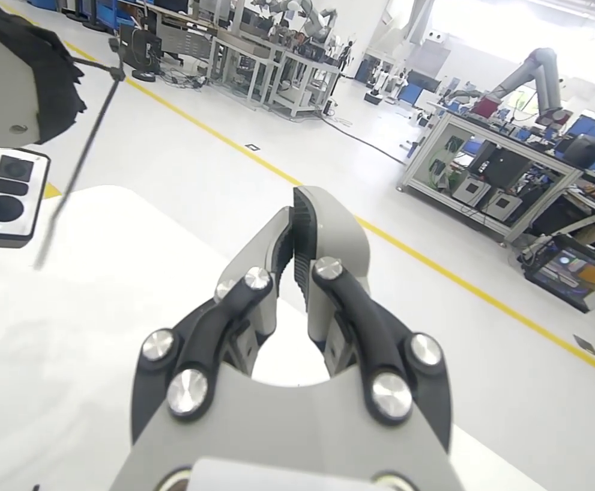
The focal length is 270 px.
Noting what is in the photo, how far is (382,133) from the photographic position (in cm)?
475.8

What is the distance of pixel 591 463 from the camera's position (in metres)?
1.380

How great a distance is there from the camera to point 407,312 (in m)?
1.634

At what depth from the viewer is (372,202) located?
2.571 metres

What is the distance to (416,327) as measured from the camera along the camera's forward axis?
1.578m

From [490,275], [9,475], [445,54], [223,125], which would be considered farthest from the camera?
[445,54]

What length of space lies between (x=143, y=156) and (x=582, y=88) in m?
6.229

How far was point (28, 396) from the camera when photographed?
0.958ft

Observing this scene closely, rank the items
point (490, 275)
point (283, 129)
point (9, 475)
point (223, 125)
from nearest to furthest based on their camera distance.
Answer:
point (9, 475) < point (490, 275) < point (223, 125) < point (283, 129)

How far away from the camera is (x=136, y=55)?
2.738 m

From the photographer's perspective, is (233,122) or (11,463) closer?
(11,463)

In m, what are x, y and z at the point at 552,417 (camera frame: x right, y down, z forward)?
(1.239, 0.813, 1.486)

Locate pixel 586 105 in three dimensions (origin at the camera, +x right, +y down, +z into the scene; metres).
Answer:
(4.511, -2.207, 3.984)

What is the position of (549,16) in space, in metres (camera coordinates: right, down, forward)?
(4.057, -3.689, 3.859)

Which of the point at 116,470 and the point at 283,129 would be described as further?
the point at 283,129

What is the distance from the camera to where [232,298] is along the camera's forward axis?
0.264ft

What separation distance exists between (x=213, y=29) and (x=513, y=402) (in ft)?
14.613

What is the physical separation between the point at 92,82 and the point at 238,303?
3.315 metres

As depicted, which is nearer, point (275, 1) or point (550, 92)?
point (550, 92)

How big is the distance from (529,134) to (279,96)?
117.66 inches

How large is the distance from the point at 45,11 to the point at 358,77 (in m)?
5.535

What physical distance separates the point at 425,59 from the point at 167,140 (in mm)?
5503

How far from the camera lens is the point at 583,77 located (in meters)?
3.899
